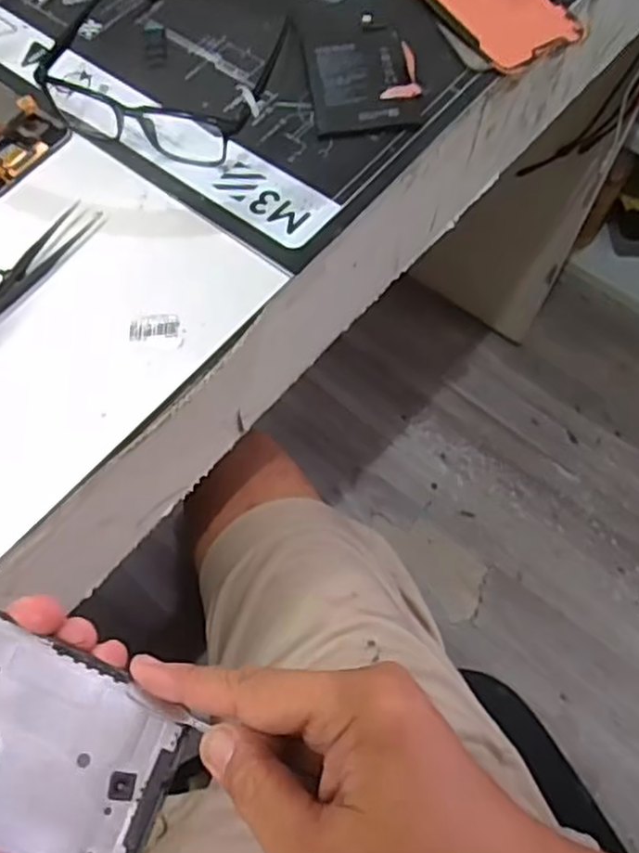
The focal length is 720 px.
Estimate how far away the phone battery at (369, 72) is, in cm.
45.5
